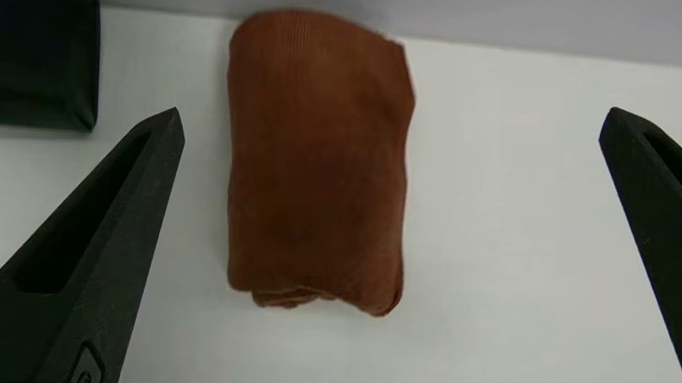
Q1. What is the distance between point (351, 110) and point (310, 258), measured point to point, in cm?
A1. approximately 6.2 cm

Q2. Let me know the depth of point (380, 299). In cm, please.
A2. approximately 21.8 cm

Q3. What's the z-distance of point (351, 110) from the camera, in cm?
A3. approximately 22.2 cm

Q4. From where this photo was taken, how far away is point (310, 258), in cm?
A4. approximately 20.4 cm

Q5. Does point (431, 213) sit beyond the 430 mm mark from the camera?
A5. no

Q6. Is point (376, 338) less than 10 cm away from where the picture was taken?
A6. no

